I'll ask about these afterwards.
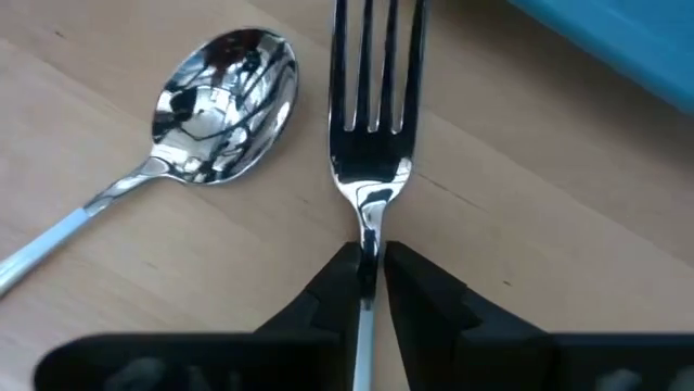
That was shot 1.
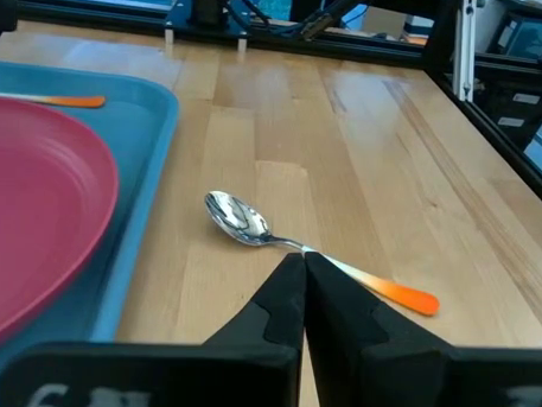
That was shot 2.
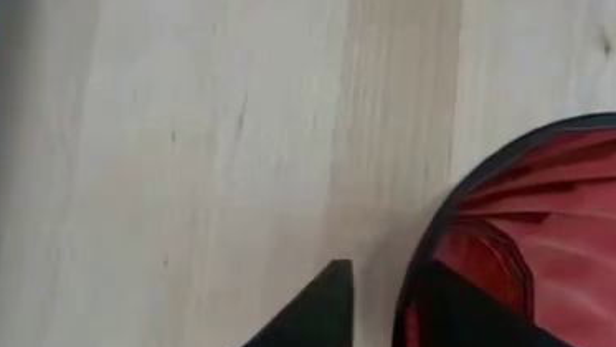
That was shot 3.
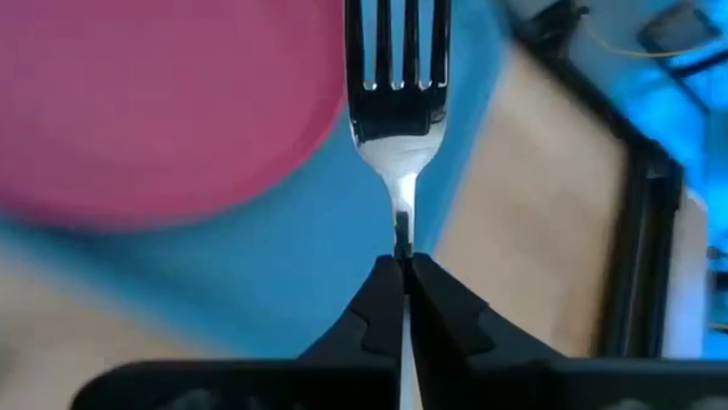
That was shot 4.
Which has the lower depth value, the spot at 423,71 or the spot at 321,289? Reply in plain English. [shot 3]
The spot at 321,289 is nearer the lens.
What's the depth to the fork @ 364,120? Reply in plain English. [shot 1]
0.099 m.
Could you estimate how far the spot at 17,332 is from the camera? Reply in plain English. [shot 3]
Approximately 0.189 m.
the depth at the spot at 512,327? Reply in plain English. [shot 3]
0.072 m, roughly.
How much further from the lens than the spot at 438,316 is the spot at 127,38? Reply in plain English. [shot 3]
by 0.122 m
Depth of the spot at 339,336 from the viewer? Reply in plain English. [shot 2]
Estimated at 0.070 m.
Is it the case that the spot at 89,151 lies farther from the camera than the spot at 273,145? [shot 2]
No.
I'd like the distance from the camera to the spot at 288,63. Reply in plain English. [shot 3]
It's 0.208 m away.
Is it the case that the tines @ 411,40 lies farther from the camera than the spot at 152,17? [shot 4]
No.
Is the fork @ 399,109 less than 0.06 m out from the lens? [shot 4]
No.
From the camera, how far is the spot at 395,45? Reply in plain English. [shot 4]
0.102 m from the camera.
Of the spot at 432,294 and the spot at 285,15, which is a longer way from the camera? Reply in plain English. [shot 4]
The spot at 285,15 is further away.
